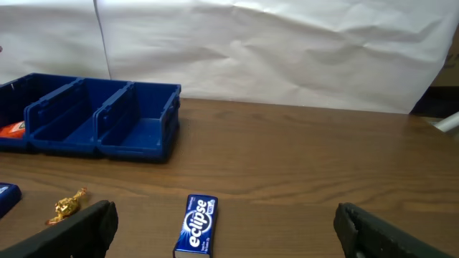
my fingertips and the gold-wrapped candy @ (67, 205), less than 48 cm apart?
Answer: yes
